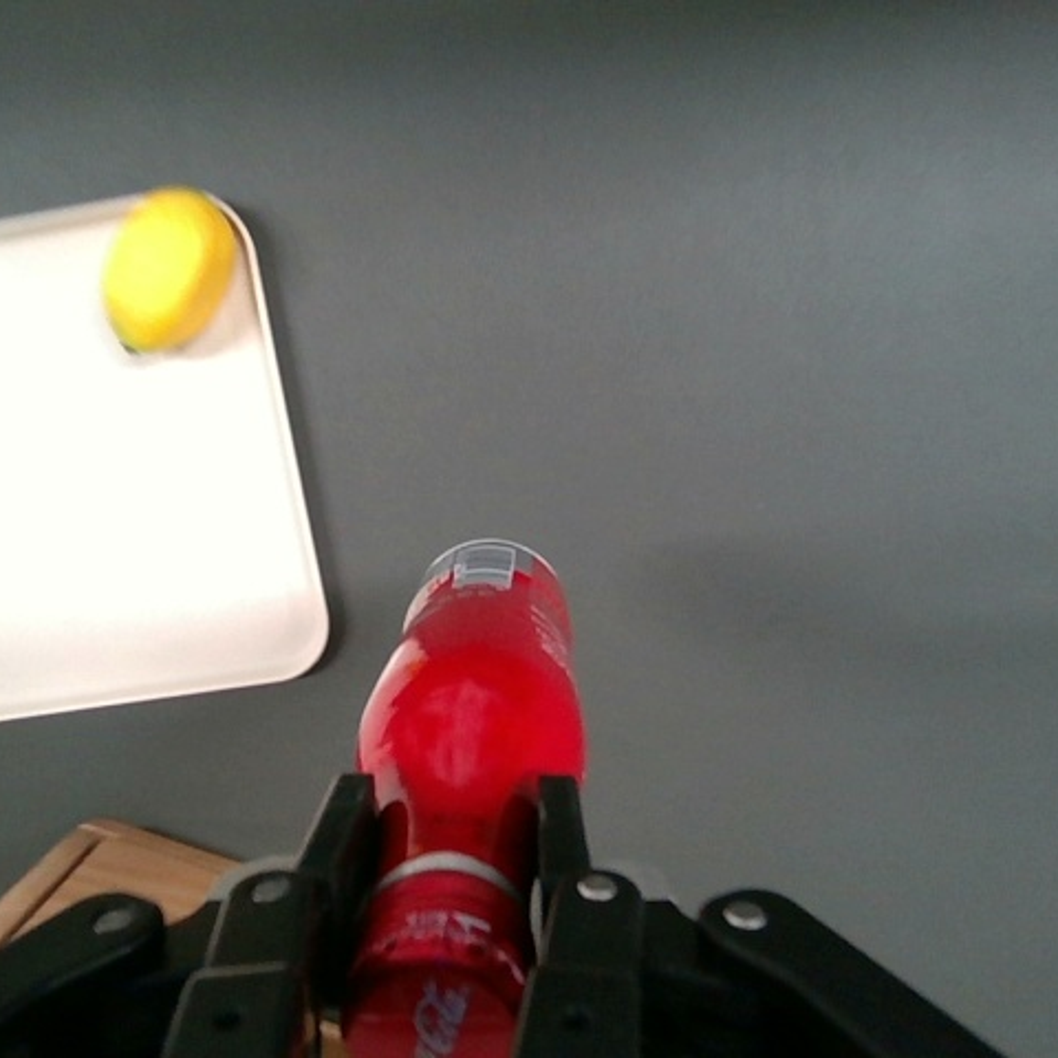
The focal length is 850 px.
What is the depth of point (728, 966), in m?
0.097
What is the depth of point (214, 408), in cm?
46.8
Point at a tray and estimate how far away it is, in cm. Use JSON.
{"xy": [47, 554], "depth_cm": 48.5}
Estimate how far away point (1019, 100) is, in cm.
43.3
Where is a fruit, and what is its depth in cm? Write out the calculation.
Pixel: (168, 267)
Edges: (132, 351), (203, 194)
Size in the image = √((203 − 132)² + (351 − 194)²) = 172 px
Physical size ≈ 8.5 cm
Depth = focal length × physical size ÷ size in the image = 850 × 8.5 ÷ 172 = 42.0 cm
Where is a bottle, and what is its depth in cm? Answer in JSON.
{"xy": [468, 737], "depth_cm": 16.6}
